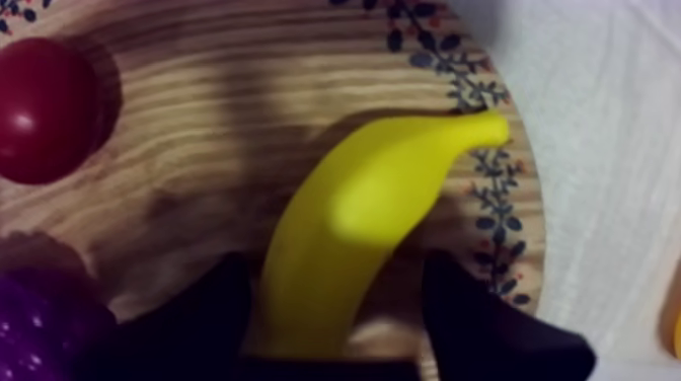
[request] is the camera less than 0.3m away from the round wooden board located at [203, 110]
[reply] yes
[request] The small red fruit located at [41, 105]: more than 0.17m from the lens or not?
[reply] no
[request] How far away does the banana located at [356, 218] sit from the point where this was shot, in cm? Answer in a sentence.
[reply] Measured from the camera, the banana located at [356, 218] is 10.1cm away.
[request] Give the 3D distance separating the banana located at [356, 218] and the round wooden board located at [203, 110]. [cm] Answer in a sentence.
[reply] As the crow flies, the banana located at [356, 218] to the round wooden board located at [203, 110] is 6.4cm.
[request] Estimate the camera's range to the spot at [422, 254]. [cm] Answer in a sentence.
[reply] In camera coordinates, the spot at [422, 254] has a depth of 13.9cm.
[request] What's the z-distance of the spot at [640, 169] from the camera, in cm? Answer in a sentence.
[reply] Measured from the camera, the spot at [640, 169] is 15.5cm away.
